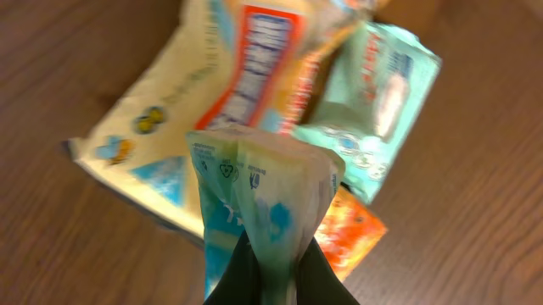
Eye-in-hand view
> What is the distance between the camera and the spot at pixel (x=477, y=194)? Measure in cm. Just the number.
20.9
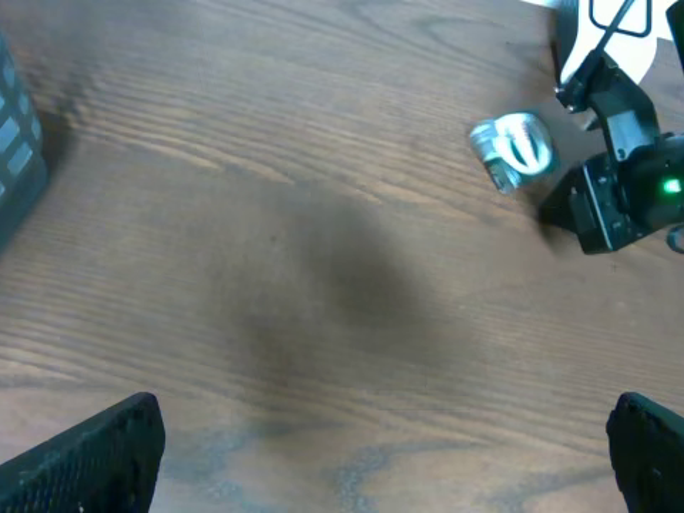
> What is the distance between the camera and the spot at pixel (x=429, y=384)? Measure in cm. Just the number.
32.7
